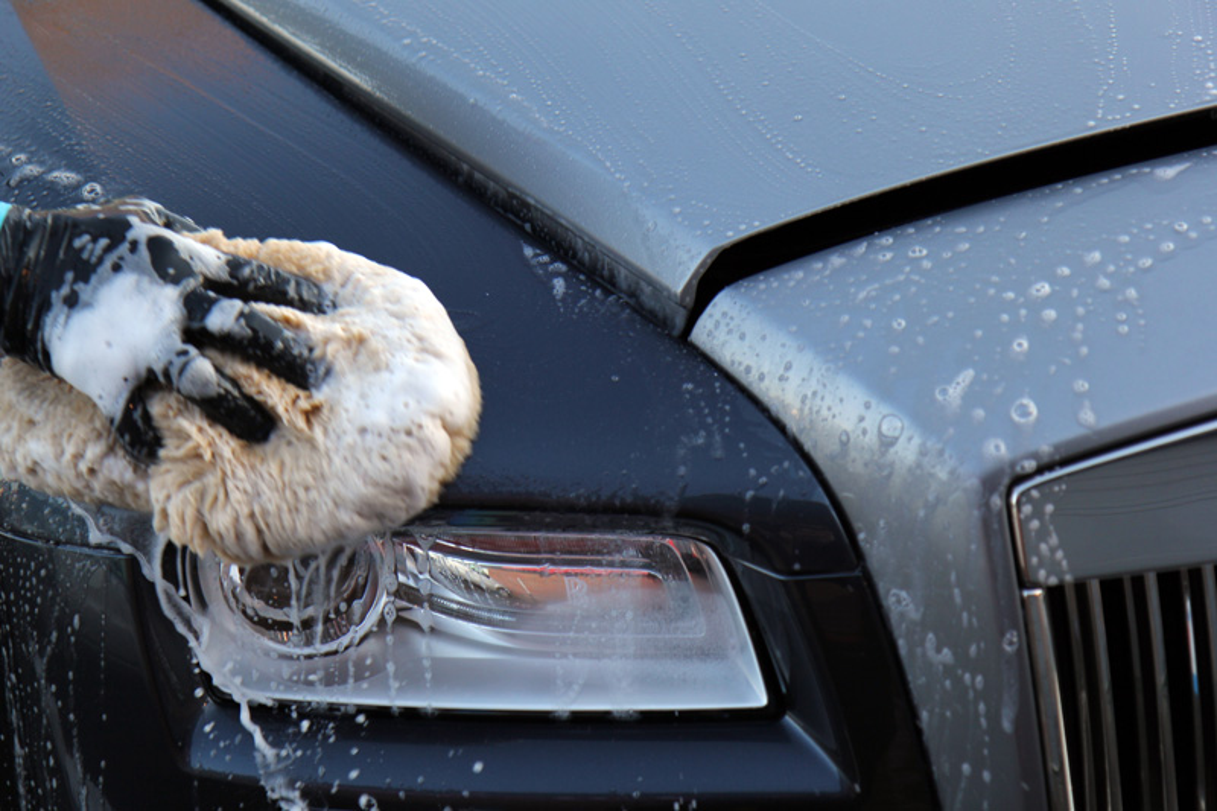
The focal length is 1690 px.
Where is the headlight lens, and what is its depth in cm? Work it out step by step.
Position in the image: (486, 623)
Opposite edges: (193, 609), (746, 632)
Span in pixels = √((746 − 193)² + (632 − 609)²) = 553 px
True span ≈ 31.0 cm
Distance = focal length × true span / span in pixels = 1690 × 31.0 / 553 = 94.7 cm
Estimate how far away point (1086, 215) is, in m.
0.959
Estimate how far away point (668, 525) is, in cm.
91.8
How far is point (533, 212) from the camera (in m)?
1.024
